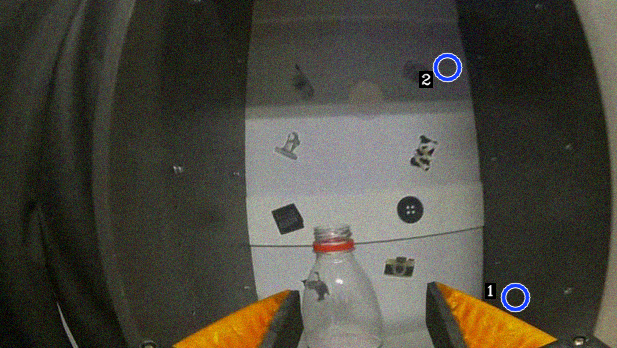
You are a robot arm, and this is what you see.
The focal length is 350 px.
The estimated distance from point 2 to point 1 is 0.39 m.
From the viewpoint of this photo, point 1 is 0.33 m away.
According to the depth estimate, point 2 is 0.45 m from the camera.
